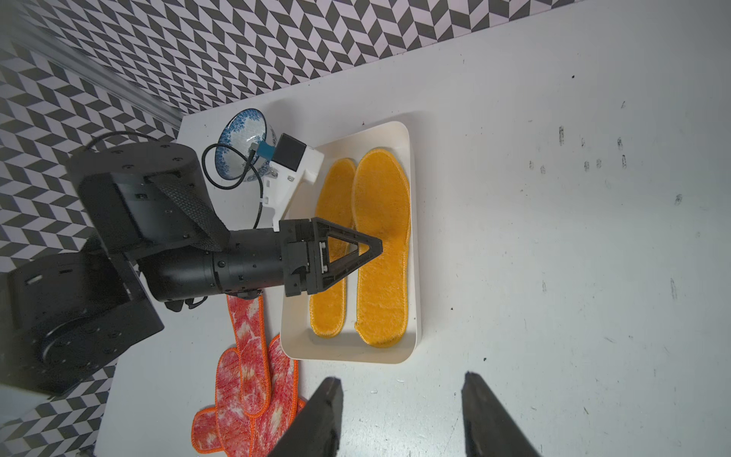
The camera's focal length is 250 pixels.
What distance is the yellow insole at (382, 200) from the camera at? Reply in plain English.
I'd say 13.2 inches.
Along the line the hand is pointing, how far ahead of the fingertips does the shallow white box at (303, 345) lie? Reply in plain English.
That'd be 6.9 inches.
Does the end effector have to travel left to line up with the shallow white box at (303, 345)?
Yes.
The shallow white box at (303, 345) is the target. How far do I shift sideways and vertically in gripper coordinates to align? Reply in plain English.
It's 4.1 inches to the left and 7.0 inches down in the gripper's frame.
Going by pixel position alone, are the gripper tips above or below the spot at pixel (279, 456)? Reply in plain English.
In the 2D image, the gripper tips are above the spot at pixel (279, 456).
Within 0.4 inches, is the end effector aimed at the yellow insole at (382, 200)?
No.
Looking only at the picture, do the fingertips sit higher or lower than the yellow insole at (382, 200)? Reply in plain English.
The fingertips are lower in the picture.
